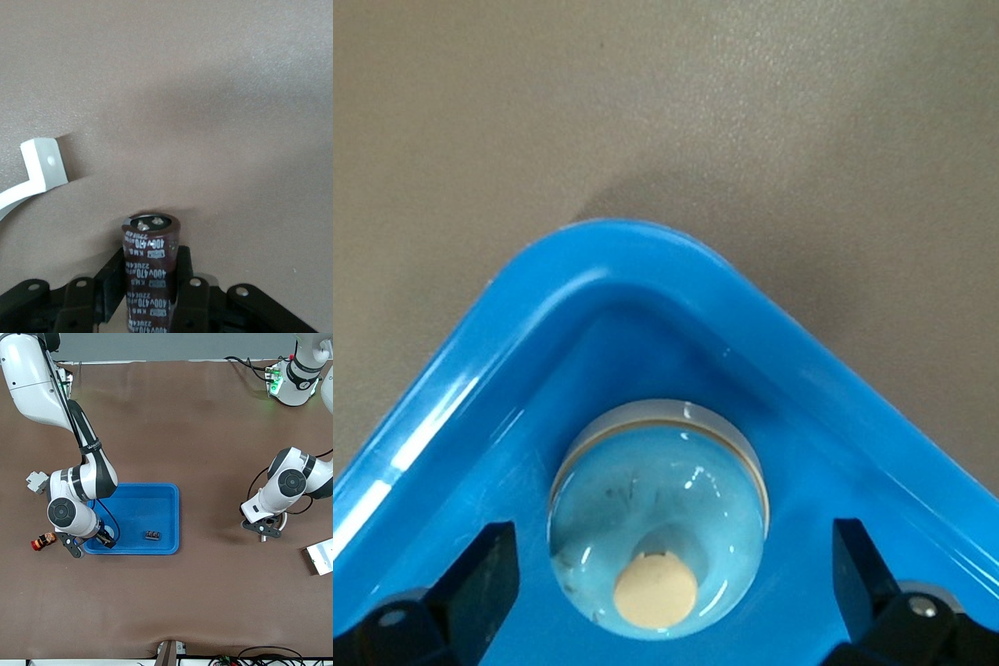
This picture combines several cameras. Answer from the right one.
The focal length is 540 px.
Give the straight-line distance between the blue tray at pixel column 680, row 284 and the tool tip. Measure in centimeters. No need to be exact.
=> 8 cm
